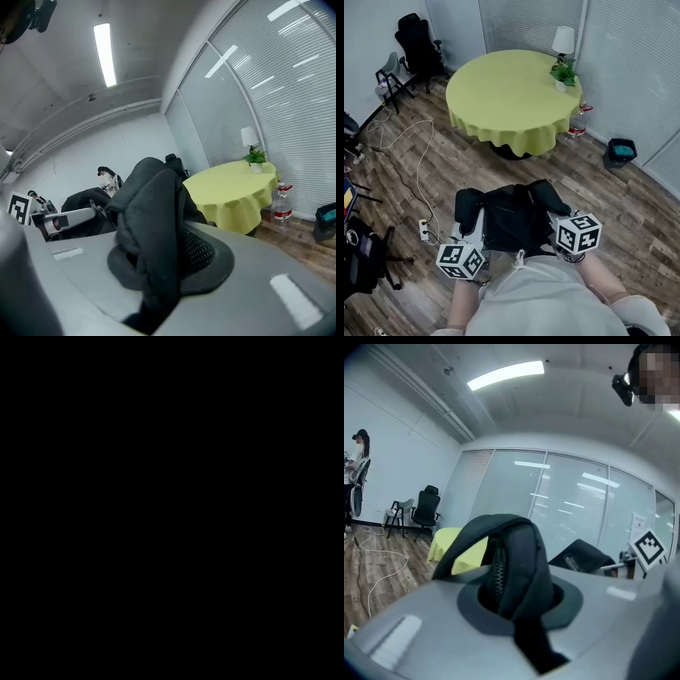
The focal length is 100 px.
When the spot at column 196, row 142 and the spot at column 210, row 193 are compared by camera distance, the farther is the spot at column 196, row 142.
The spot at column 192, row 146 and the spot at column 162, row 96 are 1.77 m apart.
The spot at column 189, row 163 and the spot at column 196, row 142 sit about 0.83 m from each other.
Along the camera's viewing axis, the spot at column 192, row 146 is 2.22 m out.
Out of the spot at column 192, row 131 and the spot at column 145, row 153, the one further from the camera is the spot at column 145, row 153.
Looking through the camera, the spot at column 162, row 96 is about 2.52 m away.
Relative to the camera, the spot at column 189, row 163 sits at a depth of 2.71 m.
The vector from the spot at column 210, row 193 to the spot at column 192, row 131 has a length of 1.62 m.
